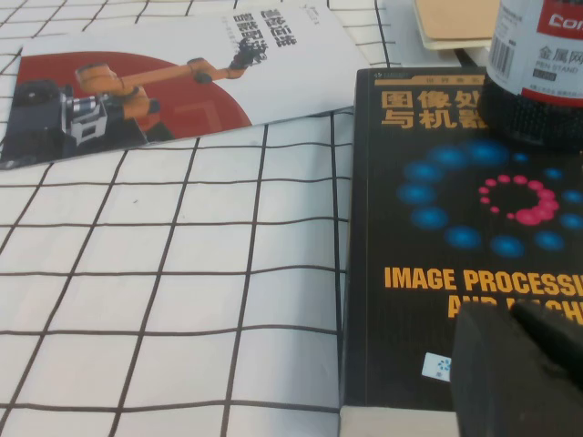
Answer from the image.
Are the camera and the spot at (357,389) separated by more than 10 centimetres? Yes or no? Yes.
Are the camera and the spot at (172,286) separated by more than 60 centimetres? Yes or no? No.
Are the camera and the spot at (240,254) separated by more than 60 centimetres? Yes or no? No.
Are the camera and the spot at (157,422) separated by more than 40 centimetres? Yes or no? No.
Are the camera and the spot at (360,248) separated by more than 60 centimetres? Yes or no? No.
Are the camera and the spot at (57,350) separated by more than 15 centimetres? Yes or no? Yes.
